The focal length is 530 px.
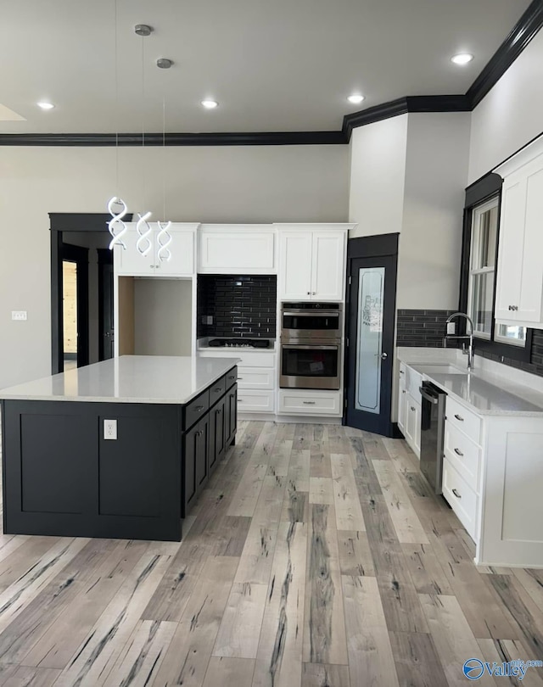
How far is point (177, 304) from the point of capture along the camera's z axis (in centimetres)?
698

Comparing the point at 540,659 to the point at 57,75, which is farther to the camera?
the point at 57,75

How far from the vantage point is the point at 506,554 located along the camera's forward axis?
2848 mm

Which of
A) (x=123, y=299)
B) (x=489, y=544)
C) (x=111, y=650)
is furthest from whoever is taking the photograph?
(x=123, y=299)

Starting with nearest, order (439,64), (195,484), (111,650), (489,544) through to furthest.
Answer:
(111,650) → (489,544) → (195,484) → (439,64)

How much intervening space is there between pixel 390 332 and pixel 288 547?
2993 mm

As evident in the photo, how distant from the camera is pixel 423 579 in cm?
270

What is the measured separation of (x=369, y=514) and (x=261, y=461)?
1344 mm

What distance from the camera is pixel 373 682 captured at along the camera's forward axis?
1.95 meters

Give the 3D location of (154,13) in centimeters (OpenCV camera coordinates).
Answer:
(-83, -234, 372)

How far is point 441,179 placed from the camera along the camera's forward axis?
17.2 ft

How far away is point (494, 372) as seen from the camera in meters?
4.29

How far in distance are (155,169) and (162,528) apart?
4896 mm

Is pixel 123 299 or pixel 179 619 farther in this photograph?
pixel 123 299

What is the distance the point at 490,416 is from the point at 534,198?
124 cm

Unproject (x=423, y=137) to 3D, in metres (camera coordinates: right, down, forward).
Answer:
(1.52, -2.05, 5.23)

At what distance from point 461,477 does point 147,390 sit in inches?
77.9

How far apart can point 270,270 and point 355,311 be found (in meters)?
1.08

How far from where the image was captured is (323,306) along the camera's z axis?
5.94m

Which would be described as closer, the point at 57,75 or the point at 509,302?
the point at 509,302

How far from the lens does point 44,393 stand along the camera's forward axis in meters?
3.02

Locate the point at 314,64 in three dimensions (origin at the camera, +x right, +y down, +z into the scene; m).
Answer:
(0.37, -2.39, 4.51)

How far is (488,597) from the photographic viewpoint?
254 cm
